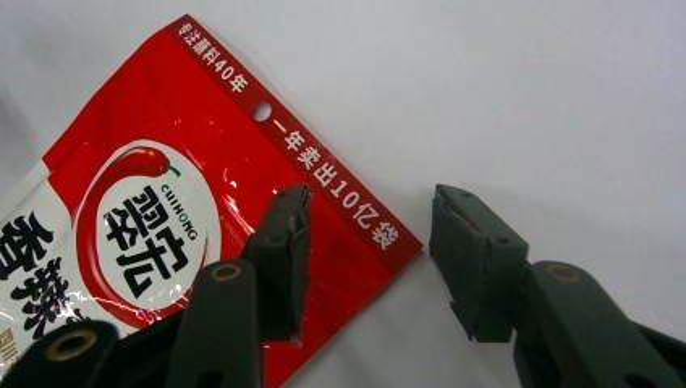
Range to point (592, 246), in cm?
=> About 10.0 cm
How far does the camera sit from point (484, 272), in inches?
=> About 2.7 in
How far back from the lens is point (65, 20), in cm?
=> About 19.9 cm
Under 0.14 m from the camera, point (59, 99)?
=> Nope
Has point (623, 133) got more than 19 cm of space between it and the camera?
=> Nope
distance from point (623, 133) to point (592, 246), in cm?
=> About 3.5 cm
